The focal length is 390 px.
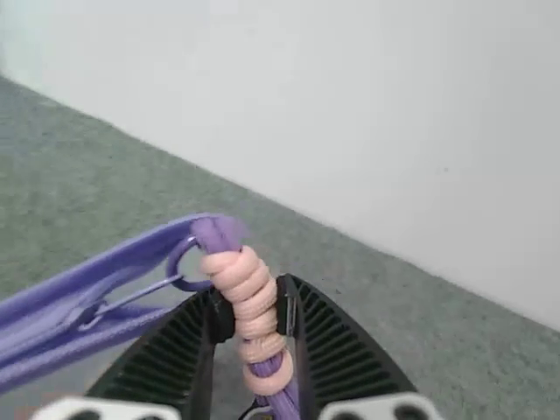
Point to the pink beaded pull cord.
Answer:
(235,268)

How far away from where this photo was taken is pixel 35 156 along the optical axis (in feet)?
1.352

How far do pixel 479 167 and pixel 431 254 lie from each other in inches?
4.73

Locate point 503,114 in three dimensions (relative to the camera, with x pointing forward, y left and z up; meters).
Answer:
(0.361, -0.196, 0.088)

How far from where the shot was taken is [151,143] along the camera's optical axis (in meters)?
0.479

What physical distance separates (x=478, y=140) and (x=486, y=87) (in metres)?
0.052

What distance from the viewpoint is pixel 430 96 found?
370 millimetres

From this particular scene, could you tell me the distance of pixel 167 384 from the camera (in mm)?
82

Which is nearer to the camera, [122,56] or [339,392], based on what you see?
[339,392]

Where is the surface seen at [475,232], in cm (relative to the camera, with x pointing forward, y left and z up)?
(43.6, -20.6, -2.4)

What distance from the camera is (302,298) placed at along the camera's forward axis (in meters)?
0.115

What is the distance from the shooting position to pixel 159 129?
0.466 metres

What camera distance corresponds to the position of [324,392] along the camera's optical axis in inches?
3.23

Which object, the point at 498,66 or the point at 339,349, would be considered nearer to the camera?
the point at 339,349

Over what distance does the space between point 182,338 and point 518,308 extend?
48.1 cm

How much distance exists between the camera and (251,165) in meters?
0.462

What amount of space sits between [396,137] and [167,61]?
9.91 inches

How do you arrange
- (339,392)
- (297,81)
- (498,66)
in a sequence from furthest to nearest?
(297,81) → (498,66) → (339,392)
